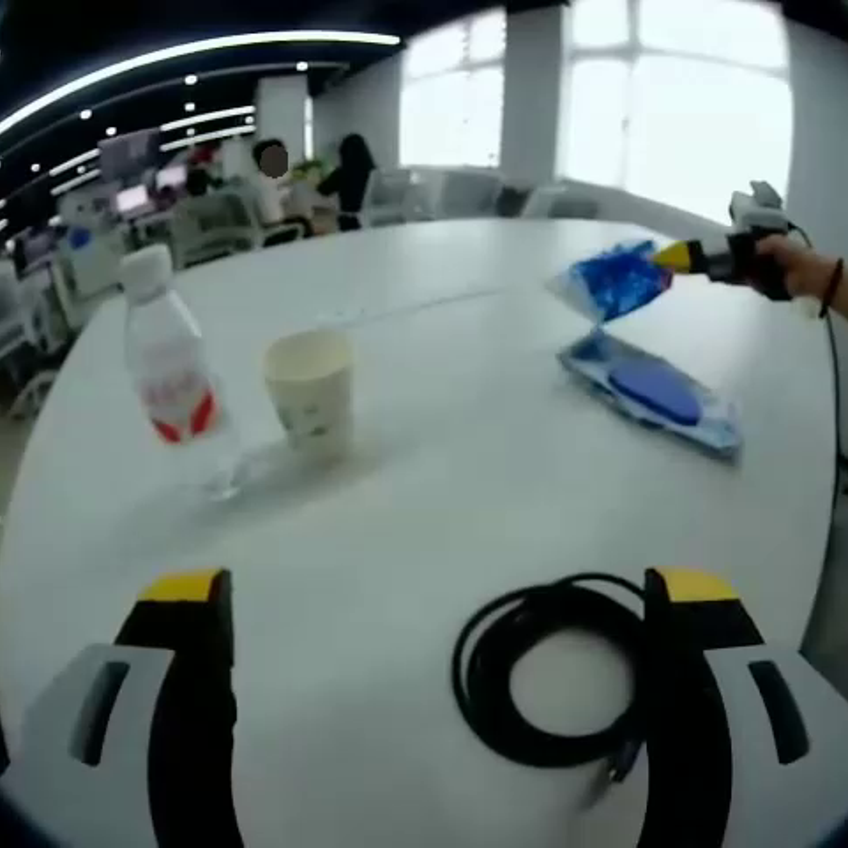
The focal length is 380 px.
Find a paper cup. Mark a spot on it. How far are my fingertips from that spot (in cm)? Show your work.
Where the fingertips would meet: at (428, 558), depth ≈ 12.4 cm
Paper cup: at (308, 366), depth ≈ 25.6 cm
Forward = object depth - fingertip depth = 25.6 - 12.4 = 13.2 cm
Right of the fingertips ≈ -8.8 cm
Down from the fingertips ≈ -8.4 cm
Total distance = √(forward² + right² + down²) = √(13.2² + (-8.8)² + (-8.4)²) = 18.0 cm
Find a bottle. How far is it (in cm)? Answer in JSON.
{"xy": [175, 380], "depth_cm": 17.3}
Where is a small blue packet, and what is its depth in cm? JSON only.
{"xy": [610, 283], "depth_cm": 34.9}
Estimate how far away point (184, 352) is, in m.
0.17
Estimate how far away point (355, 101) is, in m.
3.90
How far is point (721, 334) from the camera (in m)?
0.52
